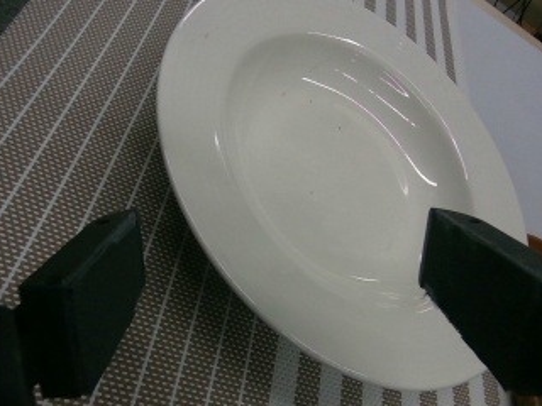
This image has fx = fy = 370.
Tell me if the spot at (332, 82) is nearer to the camera than 9 cm.
a: Yes
b: No
Answer: b
Is the spot at (297, 366) located more distant from the camera compared to the spot at (473, 102)?
a: Yes
b: No
Answer: b
What is the distance between the spot at (503, 241) and the spot at (407, 71), measured point to point?
a: 27.9 cm
b: 43.8 cm
c: 17.7 cm
Answer: c
Could you tell me how far apart the spot at (373, 241) and the spot at (405, 278) really are?
a: 7.6 cm
b: 2.3 cm
c: 4.2 cm
Answer: b
